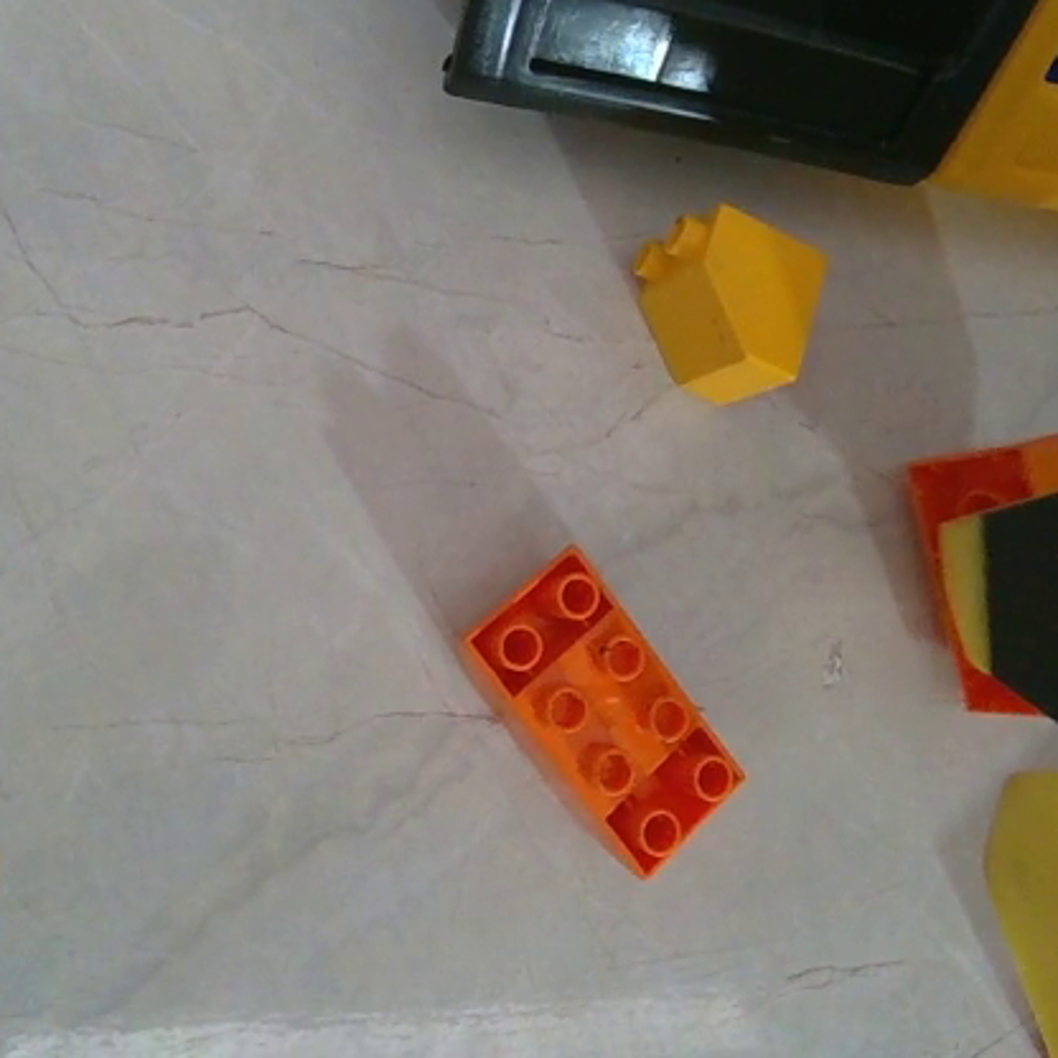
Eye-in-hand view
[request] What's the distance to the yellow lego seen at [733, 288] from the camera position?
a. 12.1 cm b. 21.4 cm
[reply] b
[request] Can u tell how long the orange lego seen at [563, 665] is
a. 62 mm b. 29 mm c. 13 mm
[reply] a
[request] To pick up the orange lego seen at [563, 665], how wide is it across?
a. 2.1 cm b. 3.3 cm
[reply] b
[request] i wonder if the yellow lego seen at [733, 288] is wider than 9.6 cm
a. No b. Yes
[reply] a
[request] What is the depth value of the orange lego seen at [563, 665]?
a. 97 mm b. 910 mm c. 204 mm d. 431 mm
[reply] c
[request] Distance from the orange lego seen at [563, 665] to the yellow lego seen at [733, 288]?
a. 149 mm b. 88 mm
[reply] b
